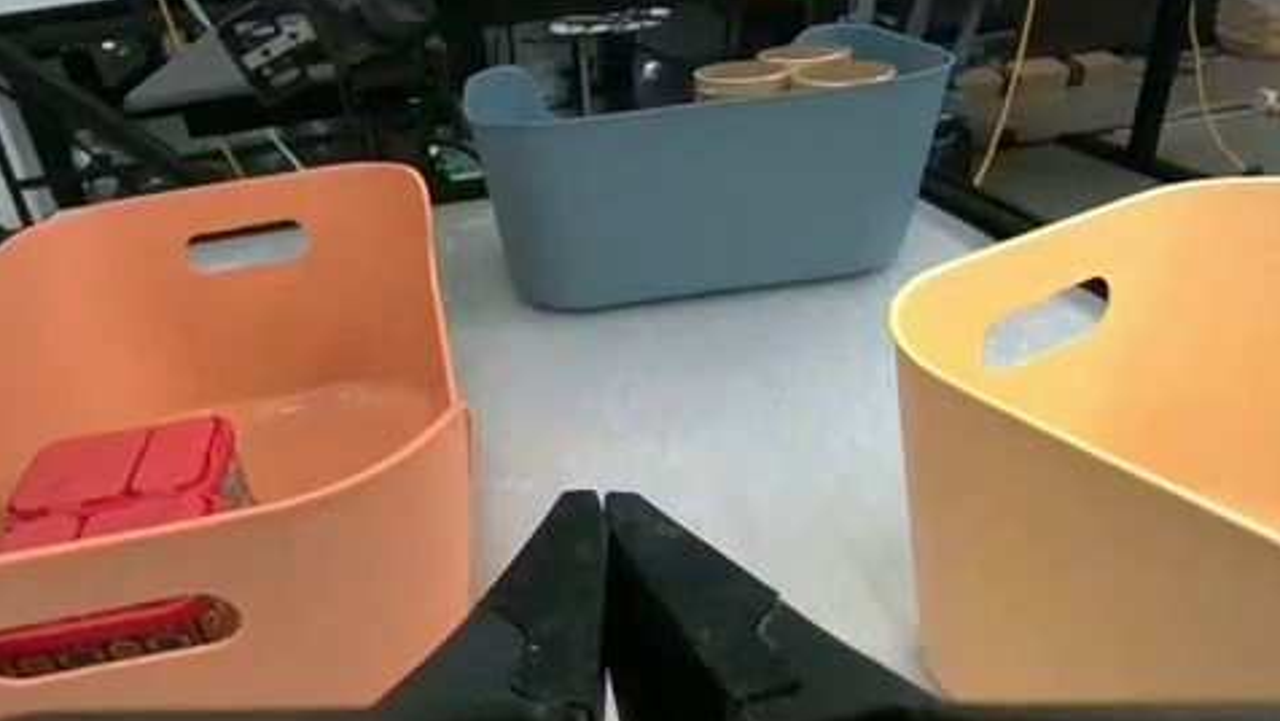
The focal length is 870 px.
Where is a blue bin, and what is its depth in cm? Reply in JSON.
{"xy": [687, 200], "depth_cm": 46.3}
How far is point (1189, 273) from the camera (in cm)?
27.9
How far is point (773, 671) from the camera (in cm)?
6.2
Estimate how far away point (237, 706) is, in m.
0.22
